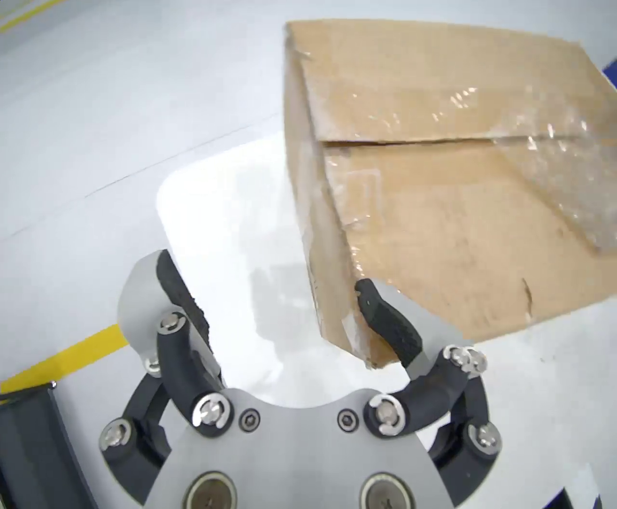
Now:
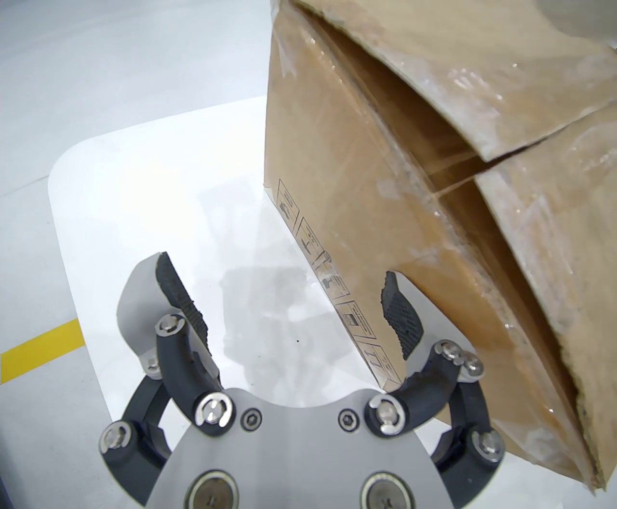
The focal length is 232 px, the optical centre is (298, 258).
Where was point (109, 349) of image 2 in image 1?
[216, 328]
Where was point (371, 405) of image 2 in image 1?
on the gripper
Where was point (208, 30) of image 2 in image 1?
[235, 37]
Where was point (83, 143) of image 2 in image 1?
[177, 172]
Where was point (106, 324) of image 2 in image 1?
[213, 310]
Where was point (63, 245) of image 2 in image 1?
[174, 252]
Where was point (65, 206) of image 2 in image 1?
[171, 223]
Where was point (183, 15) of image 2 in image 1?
[209, 24]
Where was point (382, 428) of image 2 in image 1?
on the gripper
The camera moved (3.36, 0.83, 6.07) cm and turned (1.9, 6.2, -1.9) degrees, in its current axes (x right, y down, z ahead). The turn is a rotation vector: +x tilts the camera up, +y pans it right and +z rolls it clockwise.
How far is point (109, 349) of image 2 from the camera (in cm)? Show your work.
Same point in image 1: (216, 328)
Lens distortion: too large to triangulate
Depth by eye: about 18.0 cm
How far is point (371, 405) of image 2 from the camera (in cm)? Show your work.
Same point in image 1: it moves with the camera, so can't triangulate
Depth by eye: about 5.7 cm
